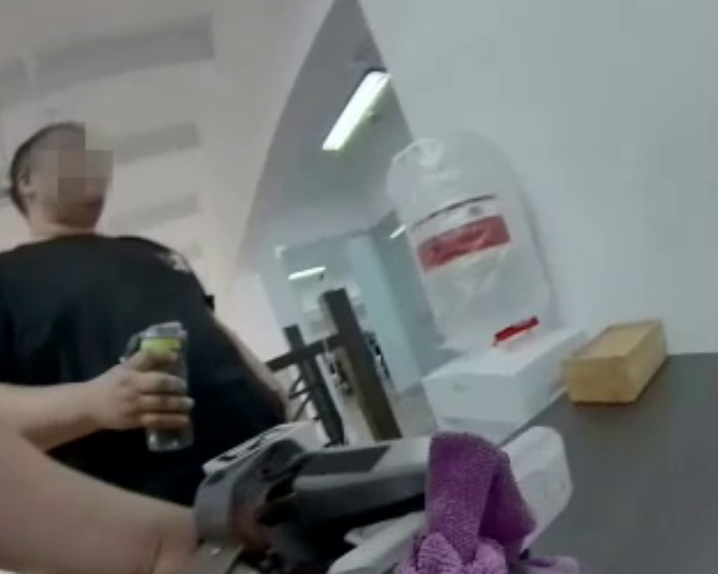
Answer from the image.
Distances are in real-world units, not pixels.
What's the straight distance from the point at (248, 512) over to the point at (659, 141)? 76.1 centimetres
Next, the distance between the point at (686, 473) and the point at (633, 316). 44.8 centimetres
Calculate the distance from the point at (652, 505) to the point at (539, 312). 49.5 centimetres
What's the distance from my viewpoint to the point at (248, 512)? 14.0 centimetres
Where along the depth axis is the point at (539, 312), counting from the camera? 65.5 centimetres
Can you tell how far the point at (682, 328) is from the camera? 47.9 centimetres
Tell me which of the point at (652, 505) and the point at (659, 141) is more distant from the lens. The point at (659, 141)
